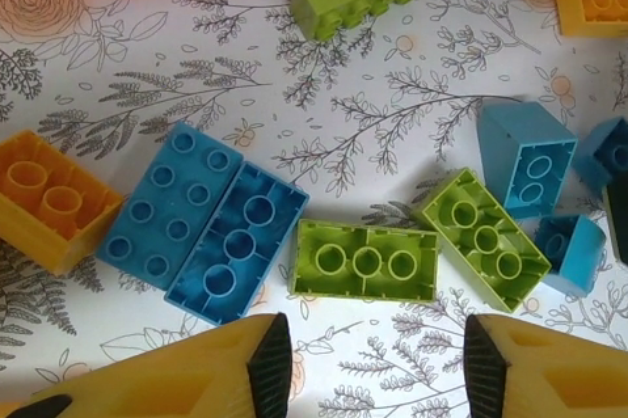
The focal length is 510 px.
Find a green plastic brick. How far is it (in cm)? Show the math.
Location: (363, 261)
Opposite edges: (362, 297), (368, 227)
Span in pixels = √((368 - 362)² + (297 - 227)²) = 70 px
Actual span ≈ 3.0 cm
Distance from the camera = focal length × actual span / span in pixels = 510 × 3.0 / 70 = 21.9 cm
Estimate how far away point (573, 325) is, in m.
0.264
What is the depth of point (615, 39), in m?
0.303
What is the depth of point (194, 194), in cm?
21.0
